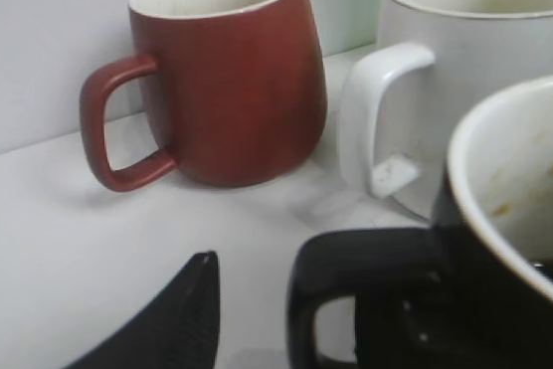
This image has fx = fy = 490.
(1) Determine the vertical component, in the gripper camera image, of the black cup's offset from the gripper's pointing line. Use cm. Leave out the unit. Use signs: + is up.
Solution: 2.5
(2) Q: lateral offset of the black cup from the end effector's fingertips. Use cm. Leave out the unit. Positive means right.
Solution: 2.9
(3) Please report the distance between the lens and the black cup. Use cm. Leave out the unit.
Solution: 8.4
